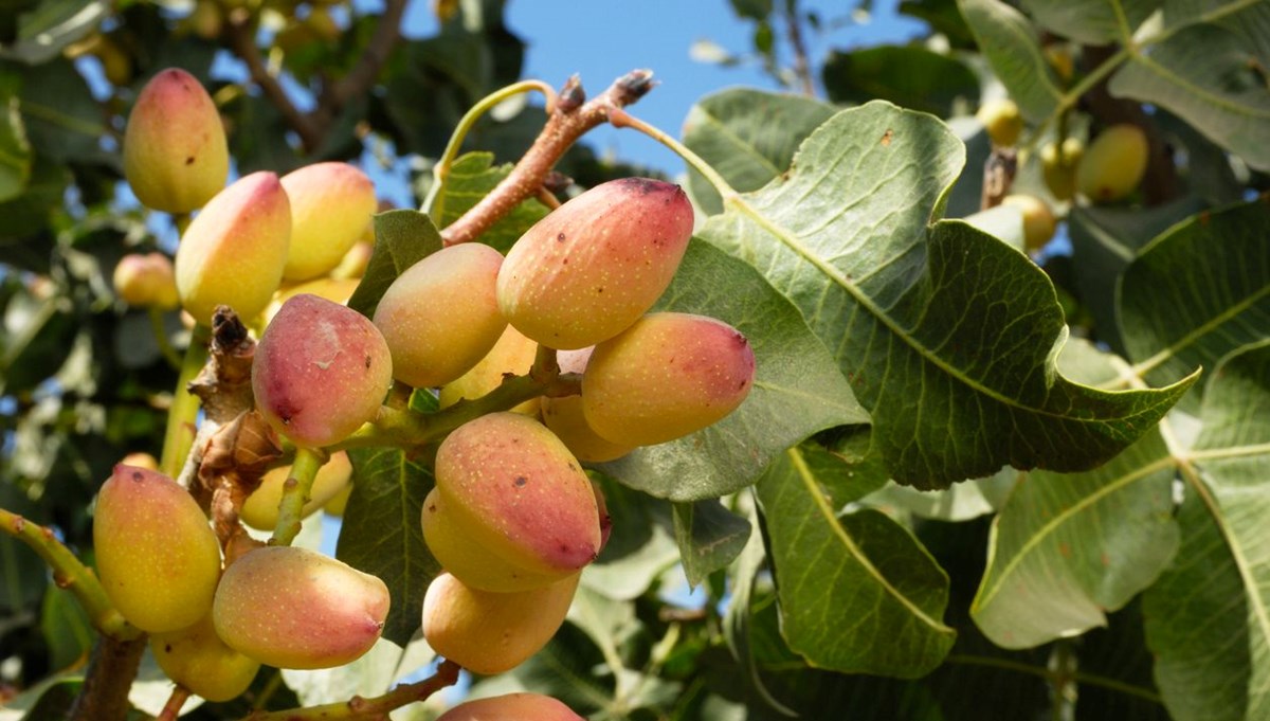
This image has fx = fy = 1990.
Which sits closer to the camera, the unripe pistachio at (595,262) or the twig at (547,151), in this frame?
the unripe pistachio
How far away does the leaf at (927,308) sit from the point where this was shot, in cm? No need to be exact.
approx. 22 cm
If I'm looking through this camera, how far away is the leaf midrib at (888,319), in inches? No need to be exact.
approx. 9 in
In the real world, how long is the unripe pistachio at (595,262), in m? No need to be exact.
approx. 0.02 m
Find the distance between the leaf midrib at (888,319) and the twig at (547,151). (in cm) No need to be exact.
approx. 4 cm
